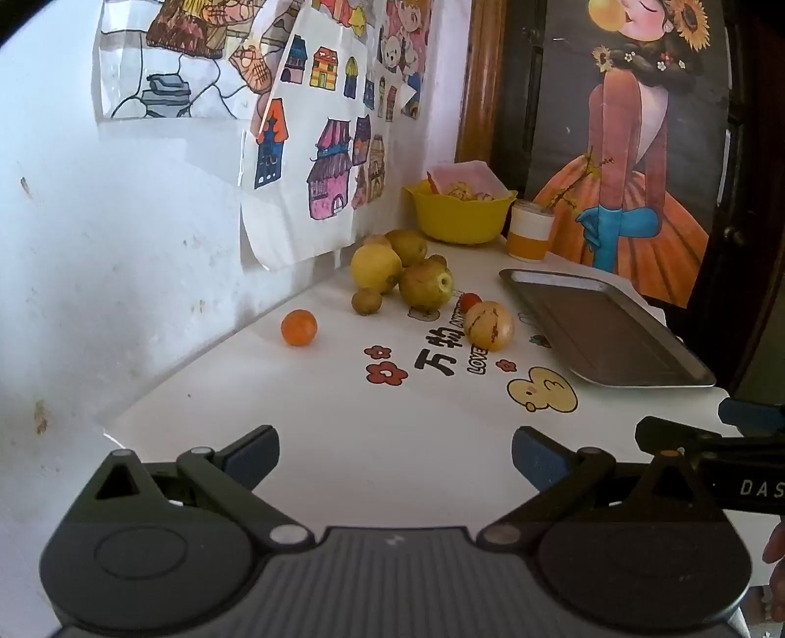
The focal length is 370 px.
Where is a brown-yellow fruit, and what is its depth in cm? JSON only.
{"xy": [426, 282], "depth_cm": 34.7}
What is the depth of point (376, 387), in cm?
25.2
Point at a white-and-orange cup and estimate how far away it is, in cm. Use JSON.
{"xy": [533, 222], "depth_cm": 59.6}
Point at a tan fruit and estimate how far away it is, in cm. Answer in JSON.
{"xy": [489, 326], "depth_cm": 30.4}
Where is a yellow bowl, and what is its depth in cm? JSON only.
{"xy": [451, 220], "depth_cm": 60.5}
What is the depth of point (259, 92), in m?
0.227
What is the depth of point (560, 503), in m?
0.067
